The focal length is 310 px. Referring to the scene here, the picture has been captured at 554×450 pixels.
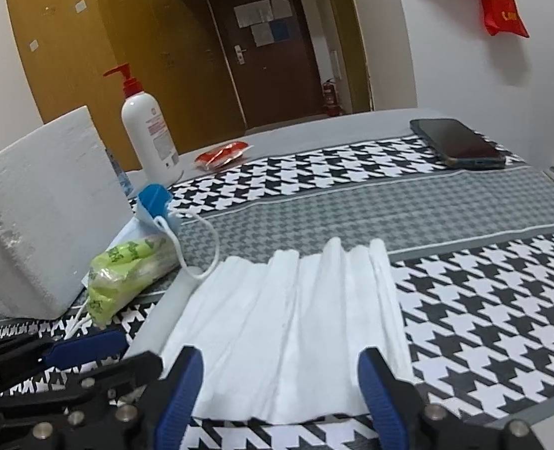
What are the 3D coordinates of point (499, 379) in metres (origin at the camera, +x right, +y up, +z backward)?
(0.106, -0.068, -0.103)

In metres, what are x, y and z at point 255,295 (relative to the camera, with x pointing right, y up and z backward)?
(-0.013, -0.044, -0.188)

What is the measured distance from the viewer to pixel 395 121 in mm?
445

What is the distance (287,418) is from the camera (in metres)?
0.117

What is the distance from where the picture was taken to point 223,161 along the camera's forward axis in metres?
0.412

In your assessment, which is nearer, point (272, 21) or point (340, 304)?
point (340, 304)

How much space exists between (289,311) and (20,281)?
0.783 ft

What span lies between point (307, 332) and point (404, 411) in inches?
3.36

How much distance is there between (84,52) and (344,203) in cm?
157.7

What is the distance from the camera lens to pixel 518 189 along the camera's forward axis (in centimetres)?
22.5

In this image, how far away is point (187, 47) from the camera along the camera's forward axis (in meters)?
2.158

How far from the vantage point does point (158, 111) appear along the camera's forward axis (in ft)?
1.339

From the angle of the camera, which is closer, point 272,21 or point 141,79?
point 141,79

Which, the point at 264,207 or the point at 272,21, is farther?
the point at 272,21

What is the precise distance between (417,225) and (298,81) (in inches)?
148.24

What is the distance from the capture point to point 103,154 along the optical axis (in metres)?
0.306

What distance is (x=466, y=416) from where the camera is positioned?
0.095 metres
